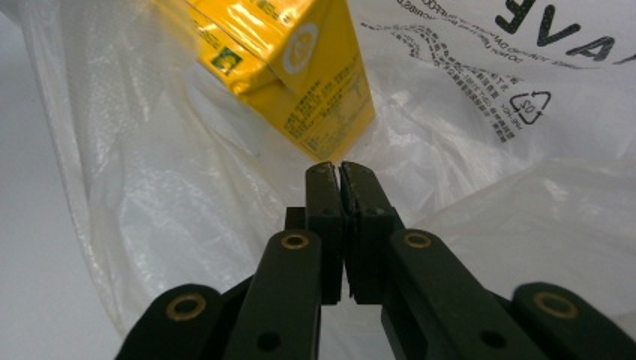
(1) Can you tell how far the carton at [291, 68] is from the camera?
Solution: 9.0 cm
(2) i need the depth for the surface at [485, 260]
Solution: 15.3 cm
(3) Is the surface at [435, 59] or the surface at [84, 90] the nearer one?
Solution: The surface at [435, 59]
